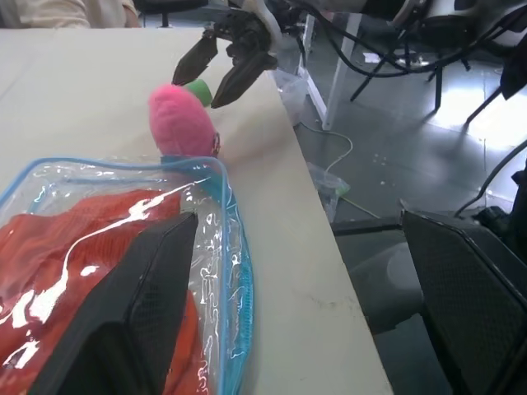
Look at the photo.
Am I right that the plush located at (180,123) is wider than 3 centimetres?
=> Yep
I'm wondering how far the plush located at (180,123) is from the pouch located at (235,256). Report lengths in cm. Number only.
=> 13.5
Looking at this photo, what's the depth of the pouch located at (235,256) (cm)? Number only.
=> 27.7
